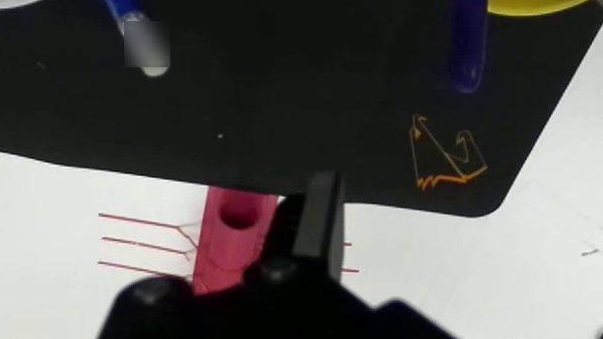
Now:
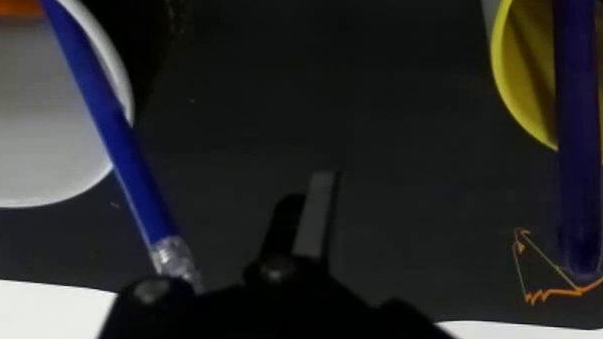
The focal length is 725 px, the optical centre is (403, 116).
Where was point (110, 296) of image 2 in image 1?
[24, 162]
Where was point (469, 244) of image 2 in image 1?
[371, 126]
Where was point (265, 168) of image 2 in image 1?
[189, 38]
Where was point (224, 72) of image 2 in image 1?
out of view
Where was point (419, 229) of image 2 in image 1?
[327, 108]
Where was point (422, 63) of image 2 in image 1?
out of view
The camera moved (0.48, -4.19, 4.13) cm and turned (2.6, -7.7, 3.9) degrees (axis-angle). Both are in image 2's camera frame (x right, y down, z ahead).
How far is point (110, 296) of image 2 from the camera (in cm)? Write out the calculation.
Same point in image 1: (24, 162)
Lens distortion: small
With the camera's turn undone = (24, 162) rotated by (-2.6, 7.7, -3.9) degrees = (144, 213)
Parallax in y = 213 − 296 = -83 px
Pixels from centre = 213 − 116 = 97 px
Depth = (focal length × move down − pixels from centre × move ahead) / parallax = (725 × (-4.19) − 97 × 4.13) / (-83) = (-3037.75 − 400.61) / (-83) = -3438.36 / (-83) = 41.4 cm
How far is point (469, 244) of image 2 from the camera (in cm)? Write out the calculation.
Same point in image 1: (371, 126)
Lens distortion: small
With the camera's turn undone = (371, 126) rotated by (-2.6, 7.7, -3.9) degrees = (470, 158)
Parallax in y = 158 − 244 = -86 px
Pixels from centre = 158 − 116 = 42 px
Depth = (focal length × move down − pixels from centre × move ahead) / parallax = (725 × (-4.19) − 42 × 4.13) / (-86) = (-3037.75 − 173.46) / (-86) = -3211.21 / (-86) = 37.3 cm
